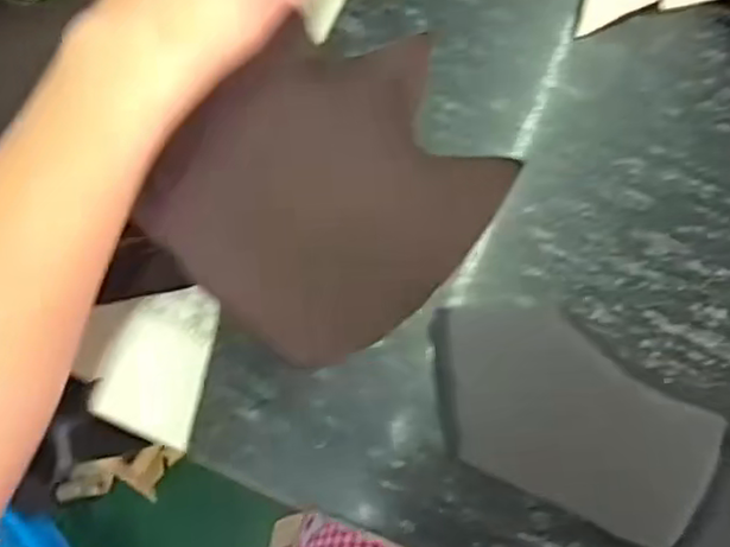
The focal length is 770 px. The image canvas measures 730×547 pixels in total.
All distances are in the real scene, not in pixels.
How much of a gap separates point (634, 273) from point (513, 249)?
0.058m

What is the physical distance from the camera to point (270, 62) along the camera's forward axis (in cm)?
38.5

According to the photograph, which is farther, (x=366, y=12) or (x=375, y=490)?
(x=366, y=12)

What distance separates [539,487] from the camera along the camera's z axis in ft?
1.080

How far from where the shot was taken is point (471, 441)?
1.093 ft

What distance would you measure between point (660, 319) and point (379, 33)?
0.194 meters

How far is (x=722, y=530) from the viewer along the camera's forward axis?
319mm

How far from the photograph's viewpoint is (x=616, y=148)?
1.216ft

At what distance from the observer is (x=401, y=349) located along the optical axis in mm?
343

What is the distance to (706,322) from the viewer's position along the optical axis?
346 mm

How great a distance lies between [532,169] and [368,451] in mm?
153

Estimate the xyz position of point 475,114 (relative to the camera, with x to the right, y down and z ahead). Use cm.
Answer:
(5.5, -7.8, 37.3)

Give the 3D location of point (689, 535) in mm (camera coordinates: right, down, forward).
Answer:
(137, 111, 318)

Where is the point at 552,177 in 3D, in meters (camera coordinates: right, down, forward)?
(0.091, -0.046, 0.364)

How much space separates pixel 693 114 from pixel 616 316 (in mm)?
113

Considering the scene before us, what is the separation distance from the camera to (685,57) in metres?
0.382

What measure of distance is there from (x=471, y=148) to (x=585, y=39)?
8.3cm

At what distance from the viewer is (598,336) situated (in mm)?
346

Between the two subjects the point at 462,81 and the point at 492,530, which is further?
the point at 462,81

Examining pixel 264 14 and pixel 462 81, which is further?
pixel 462 81

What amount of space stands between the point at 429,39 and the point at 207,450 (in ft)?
0.732
